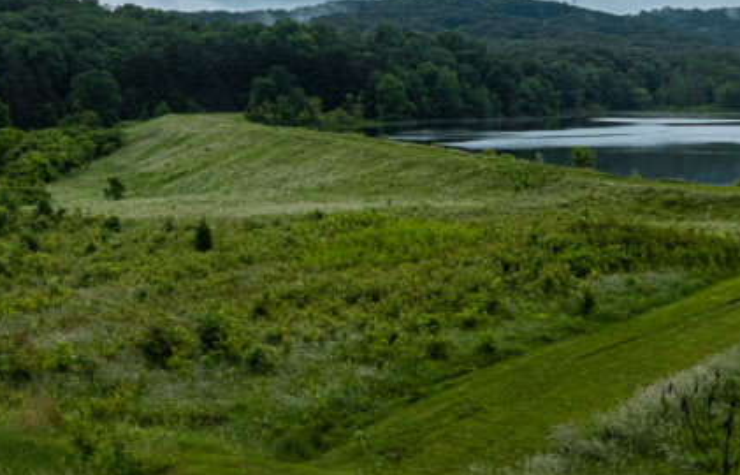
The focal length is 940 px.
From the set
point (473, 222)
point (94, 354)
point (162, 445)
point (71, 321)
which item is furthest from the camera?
point (473, 222)

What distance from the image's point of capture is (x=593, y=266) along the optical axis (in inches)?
997

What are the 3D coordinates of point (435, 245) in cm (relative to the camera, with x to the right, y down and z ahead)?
(191, 18, 3027)

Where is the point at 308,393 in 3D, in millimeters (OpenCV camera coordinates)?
(-1067, 2504, 15933)

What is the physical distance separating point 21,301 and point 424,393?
1309cm

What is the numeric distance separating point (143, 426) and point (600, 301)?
11585mm

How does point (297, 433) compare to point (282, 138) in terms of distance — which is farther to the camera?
point (282, 138)

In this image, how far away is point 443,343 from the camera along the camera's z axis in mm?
18315

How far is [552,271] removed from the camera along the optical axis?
24.4 meters

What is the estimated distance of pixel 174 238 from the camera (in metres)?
35.2

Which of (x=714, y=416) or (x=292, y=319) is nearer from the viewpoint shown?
(x=714, y=416)

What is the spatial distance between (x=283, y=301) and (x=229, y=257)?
24.2ft

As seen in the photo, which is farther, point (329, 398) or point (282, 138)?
point (282, 138)

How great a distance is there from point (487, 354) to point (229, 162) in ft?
168

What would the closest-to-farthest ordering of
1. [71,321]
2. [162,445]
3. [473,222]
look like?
[162,445], [71,321], [473,222]

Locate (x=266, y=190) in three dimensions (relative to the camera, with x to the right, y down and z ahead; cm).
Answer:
(-641, -283, 5748)

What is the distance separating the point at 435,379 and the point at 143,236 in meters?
21.7

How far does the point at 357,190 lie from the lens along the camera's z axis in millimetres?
52156

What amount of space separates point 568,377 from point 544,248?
34.6ft

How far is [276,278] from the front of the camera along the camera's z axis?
27157mm

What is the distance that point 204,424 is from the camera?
1484cm

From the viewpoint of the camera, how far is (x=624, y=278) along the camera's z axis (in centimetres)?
2429

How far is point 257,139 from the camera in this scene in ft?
236
